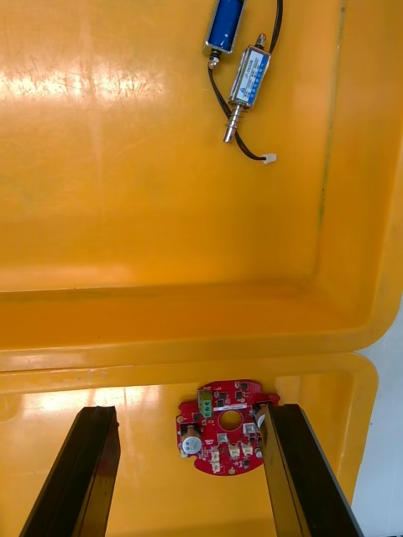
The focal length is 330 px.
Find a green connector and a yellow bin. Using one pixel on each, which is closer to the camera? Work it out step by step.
Green connector: at (205, 399), depth ≈ 26.8 cm
Yellow bin: at (126, 241), depth ≈ 23.0 cm
Depths: 23.0 < 26.8
Answer: yellow bin
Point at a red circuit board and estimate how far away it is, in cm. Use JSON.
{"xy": [218, 450], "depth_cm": 27.9}
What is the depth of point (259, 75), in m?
0.185
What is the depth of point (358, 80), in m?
0.186
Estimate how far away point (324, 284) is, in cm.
23.6
